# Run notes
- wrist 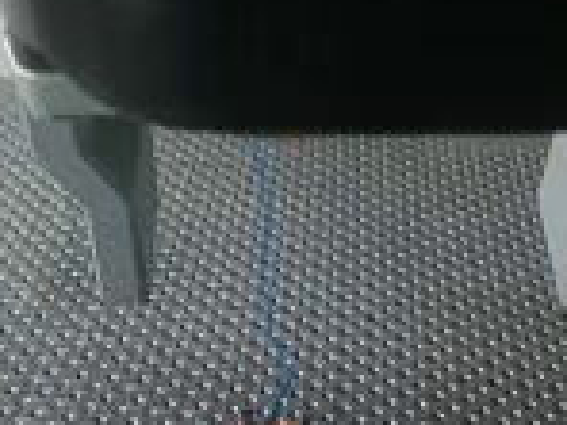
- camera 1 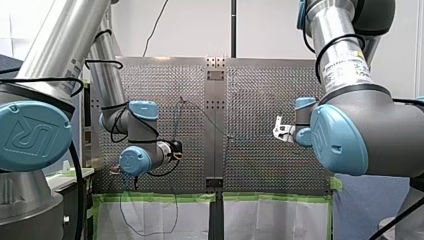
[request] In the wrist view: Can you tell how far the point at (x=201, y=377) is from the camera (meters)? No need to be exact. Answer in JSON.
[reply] {"estimate_m": 0.75}
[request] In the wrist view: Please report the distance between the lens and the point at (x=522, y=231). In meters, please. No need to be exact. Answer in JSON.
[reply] {"estimate_m": 0.93}
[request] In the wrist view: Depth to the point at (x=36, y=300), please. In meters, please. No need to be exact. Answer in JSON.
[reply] {"estimate_m": 0.81}
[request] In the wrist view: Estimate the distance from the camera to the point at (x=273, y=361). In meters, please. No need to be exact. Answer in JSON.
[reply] {"estimate_m": 0.77}
